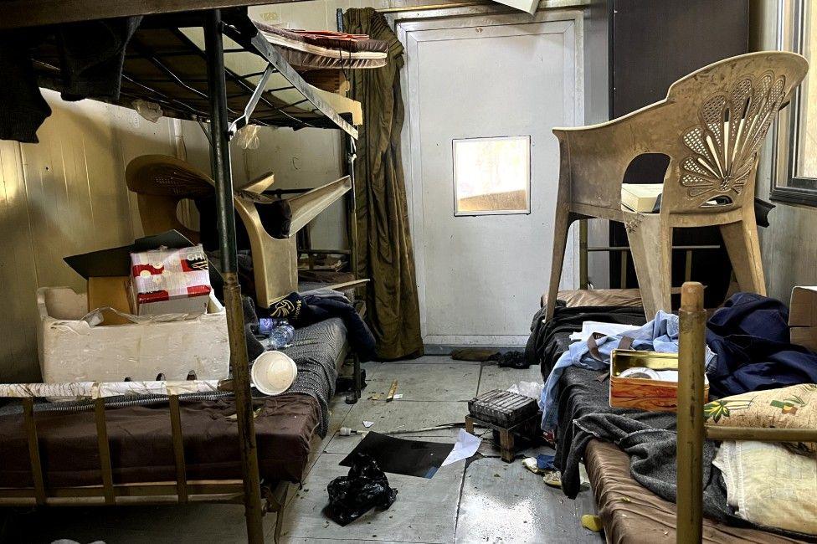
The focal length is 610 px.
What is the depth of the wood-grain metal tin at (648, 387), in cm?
172.0
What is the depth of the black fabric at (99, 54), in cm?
156.4
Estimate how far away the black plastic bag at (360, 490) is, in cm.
256.1
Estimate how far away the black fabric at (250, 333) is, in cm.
261.3
